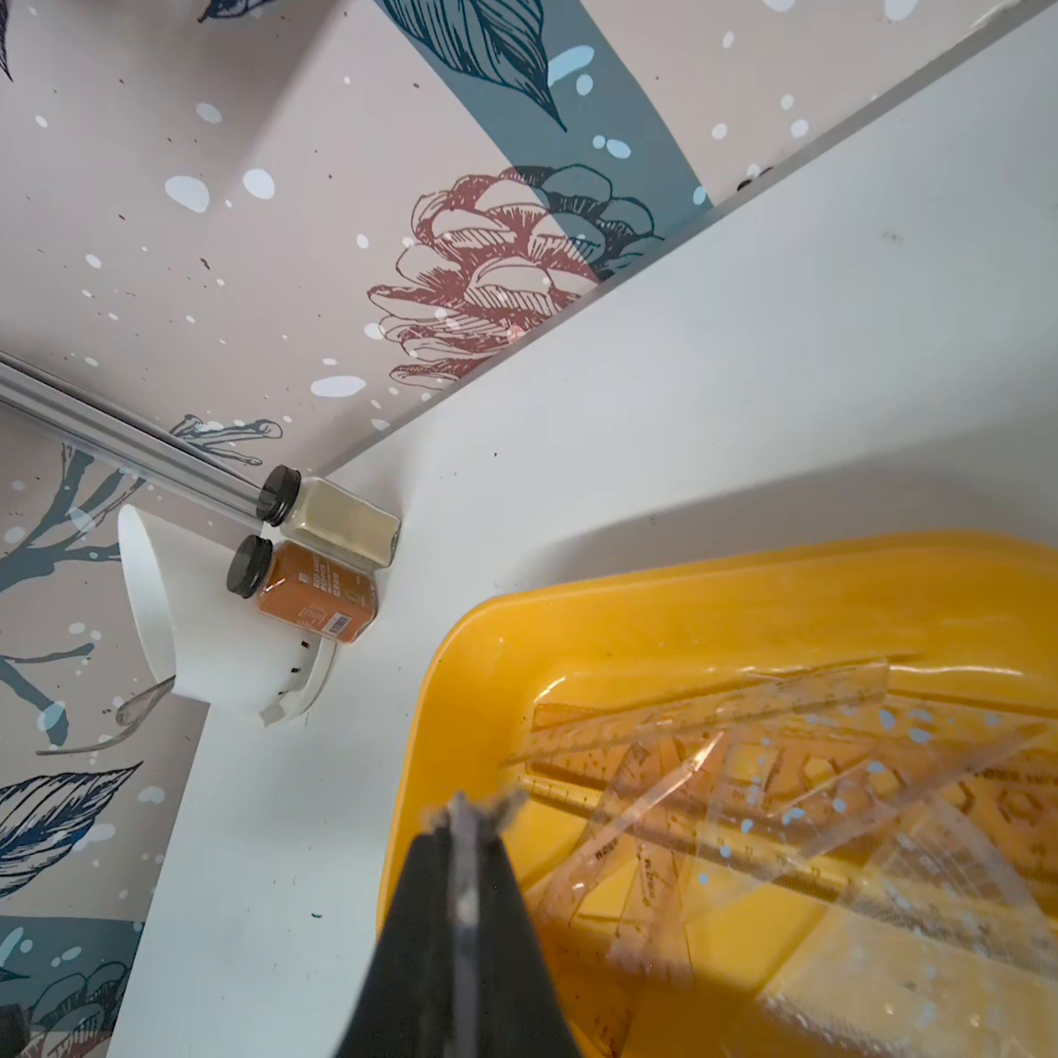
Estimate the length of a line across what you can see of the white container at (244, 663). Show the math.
Actual span ≈ 17.8 cm
Edges: (126, 587), (326, 675)
Span in the image = √((326 - 126)² + (675 - 587)²) = 219 px
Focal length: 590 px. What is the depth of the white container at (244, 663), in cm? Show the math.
Depth = focal length · actual span / span in the image = 590 · 17.8 / 219 = 48.0 cm
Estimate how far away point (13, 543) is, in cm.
62.3
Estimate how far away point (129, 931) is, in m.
0.609
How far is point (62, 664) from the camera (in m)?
0.626
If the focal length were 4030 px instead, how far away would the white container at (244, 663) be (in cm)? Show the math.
Depth = focal length · actual span / span in the image = 4030 · 17.8 / 219 = 327.6 cm
